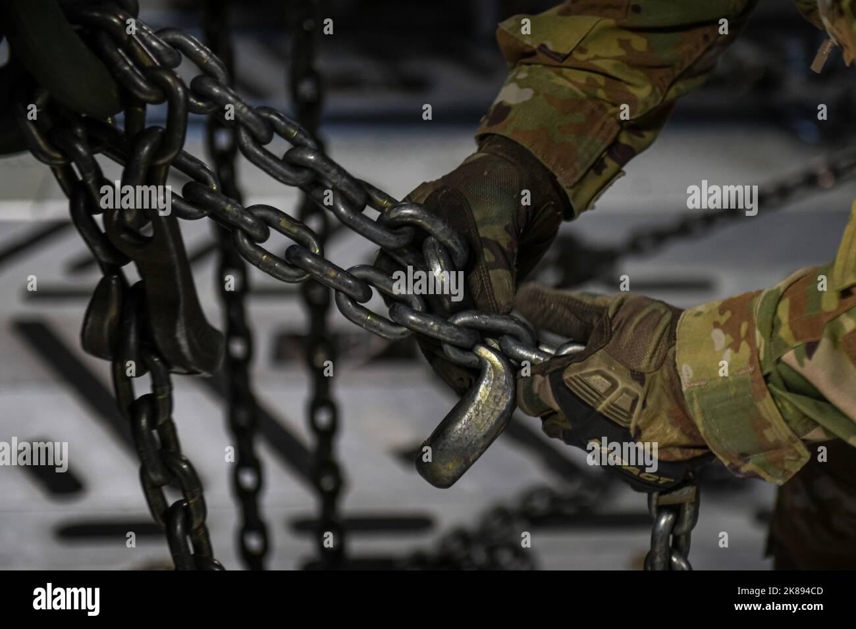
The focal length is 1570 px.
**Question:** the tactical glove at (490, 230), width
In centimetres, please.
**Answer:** Close to 11.8 centimetres.

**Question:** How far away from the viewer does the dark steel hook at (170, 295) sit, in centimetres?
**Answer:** 114.5 centimetres or so.

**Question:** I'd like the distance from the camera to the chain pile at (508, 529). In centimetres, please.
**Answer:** 206.1 centimetres, roughly.

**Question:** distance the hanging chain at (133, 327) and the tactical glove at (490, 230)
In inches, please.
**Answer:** About 11.5 inches, straight-line.

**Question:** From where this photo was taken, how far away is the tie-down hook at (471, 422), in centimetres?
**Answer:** It's about 114.3 centimetres away.

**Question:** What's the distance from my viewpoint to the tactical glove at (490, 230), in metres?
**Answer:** It's about 1.238 metres away.

